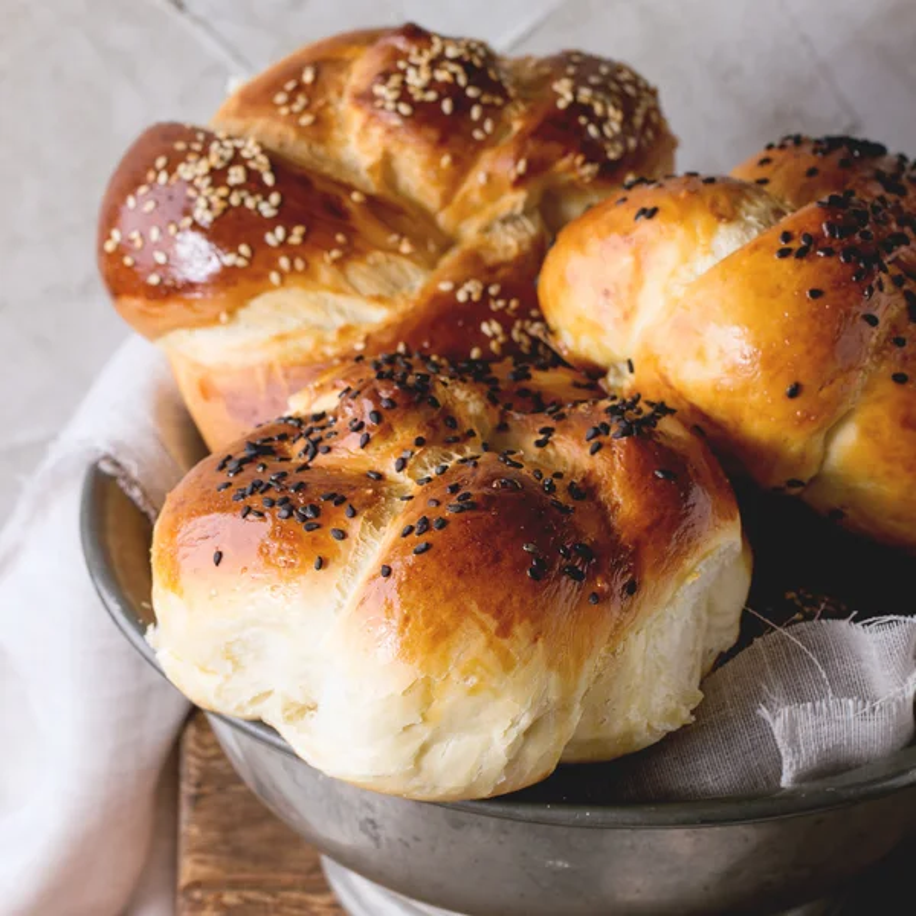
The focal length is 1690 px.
Q: Jaw opening for the challah bread at (x=454, y=576)?
A: Around 4.5 in
Q: In this picture, how far from the camera is the challah bread at (x=454, y=576)?
A: Around 12.2 in
